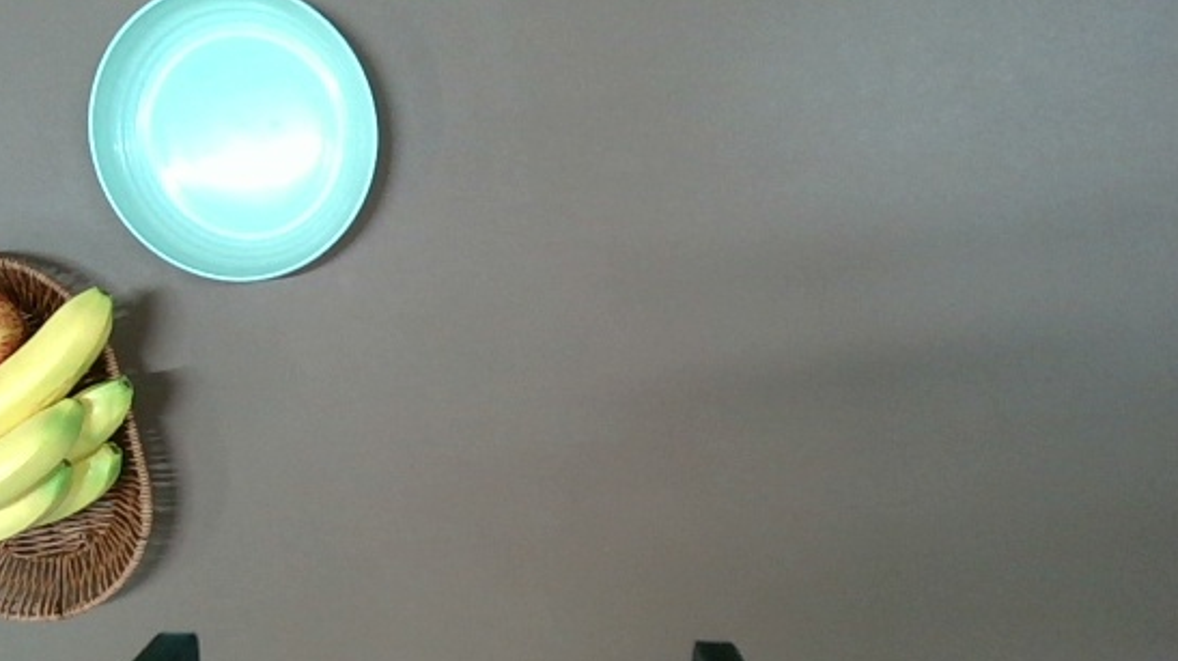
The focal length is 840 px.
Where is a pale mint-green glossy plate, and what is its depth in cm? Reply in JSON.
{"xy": [231, 121], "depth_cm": 58.0}
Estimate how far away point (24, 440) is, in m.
0.537
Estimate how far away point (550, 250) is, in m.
0.596
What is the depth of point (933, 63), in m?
0.566
